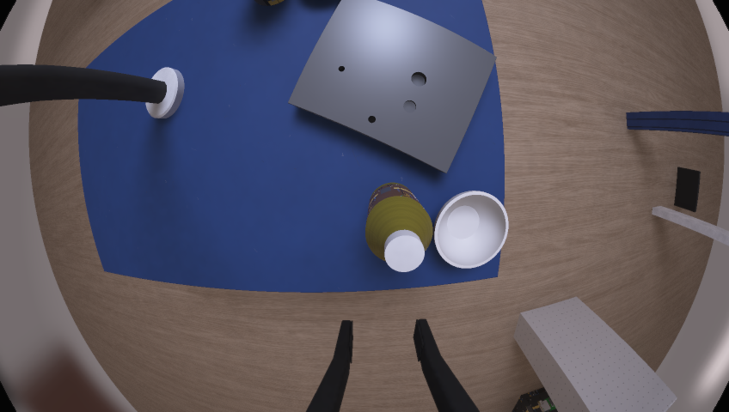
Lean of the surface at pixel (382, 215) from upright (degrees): 30
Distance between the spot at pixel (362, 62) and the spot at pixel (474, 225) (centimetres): 26.3
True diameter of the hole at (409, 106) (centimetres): 1.5
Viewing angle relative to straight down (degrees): 13
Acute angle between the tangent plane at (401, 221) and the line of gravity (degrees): 30
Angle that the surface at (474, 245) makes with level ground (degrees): 47
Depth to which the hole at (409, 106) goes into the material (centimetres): 0.5
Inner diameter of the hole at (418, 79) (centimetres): 1.9
